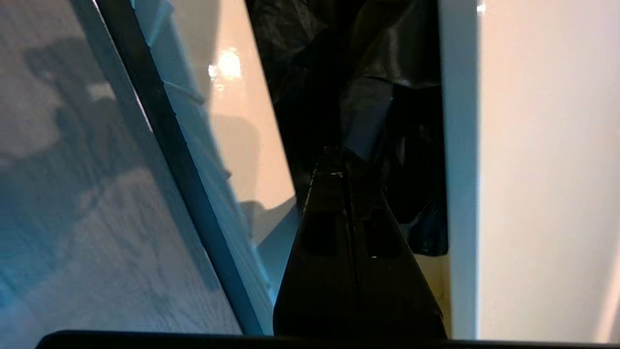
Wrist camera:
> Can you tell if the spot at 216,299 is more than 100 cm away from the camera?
no
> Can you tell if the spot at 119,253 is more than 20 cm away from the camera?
yes
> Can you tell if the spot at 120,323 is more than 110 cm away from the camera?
no
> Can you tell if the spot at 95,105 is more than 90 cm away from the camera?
no
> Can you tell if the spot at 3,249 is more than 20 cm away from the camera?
yes
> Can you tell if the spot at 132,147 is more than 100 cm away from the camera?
no
